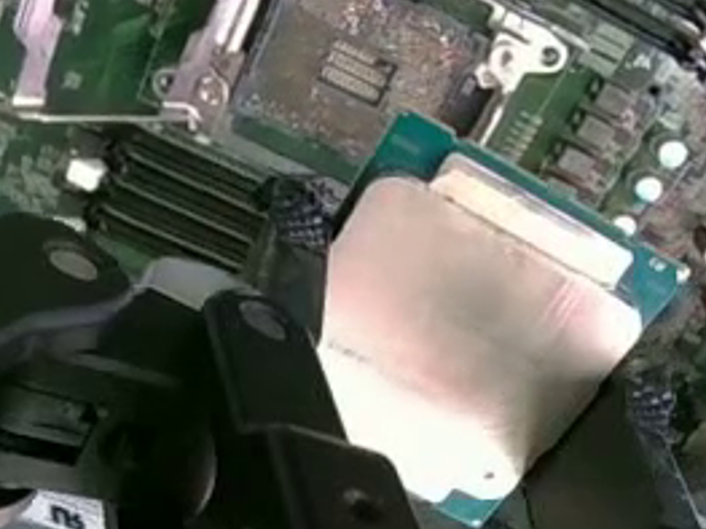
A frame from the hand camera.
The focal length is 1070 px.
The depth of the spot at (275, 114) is 31.6 cm.
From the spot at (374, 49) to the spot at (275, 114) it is 3.4 cm.
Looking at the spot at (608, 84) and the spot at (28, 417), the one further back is the spot at (608, 84).
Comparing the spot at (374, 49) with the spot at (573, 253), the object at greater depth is the spot at (374, 49).
